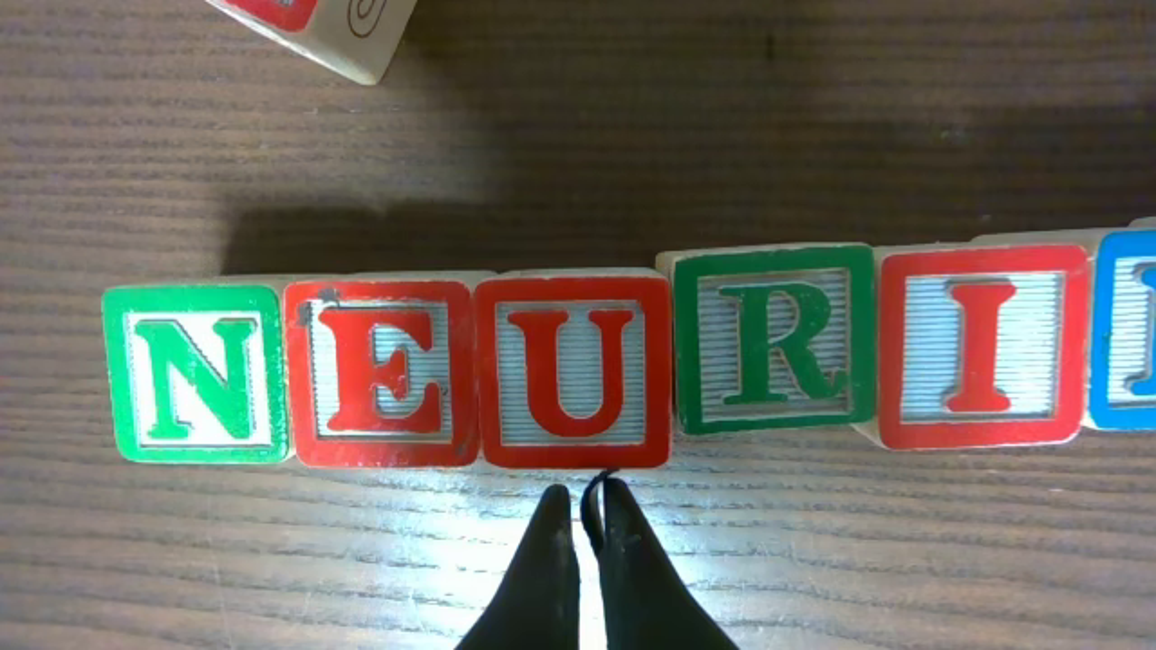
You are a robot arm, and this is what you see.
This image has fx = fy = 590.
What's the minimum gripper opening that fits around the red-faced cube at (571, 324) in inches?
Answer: 1.2 in
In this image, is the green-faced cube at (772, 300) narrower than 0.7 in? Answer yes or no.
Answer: no
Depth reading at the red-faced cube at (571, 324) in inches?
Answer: 3.5 in
